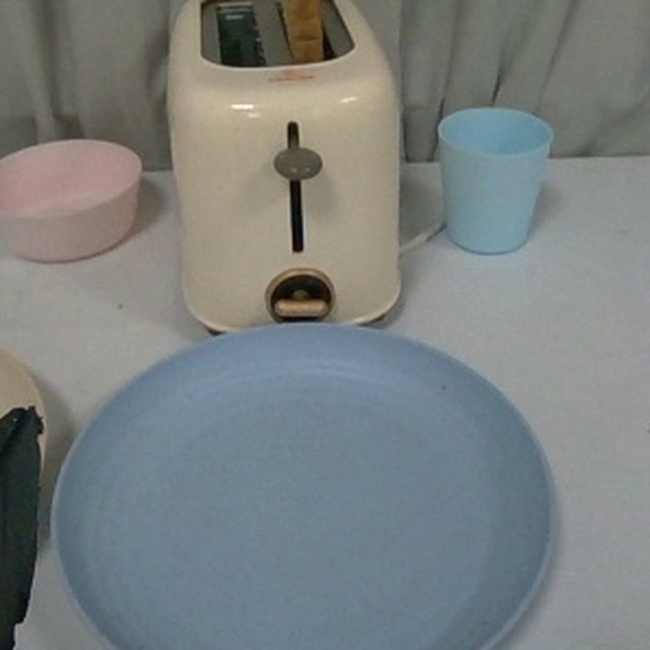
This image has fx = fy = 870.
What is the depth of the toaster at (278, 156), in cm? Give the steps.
True size ≈ 12.4 cm
Opposite edges: (173, 163), (400, 148)
Size in the image = √((400 - 173)² + (163 - 148)²) = 227 px
Distance = focal length × true size / size in the image = 870 × 12.4 / 227 = 47.5 cm
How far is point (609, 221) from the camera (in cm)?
63.1
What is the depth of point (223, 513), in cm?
40.3
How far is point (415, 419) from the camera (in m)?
0.449
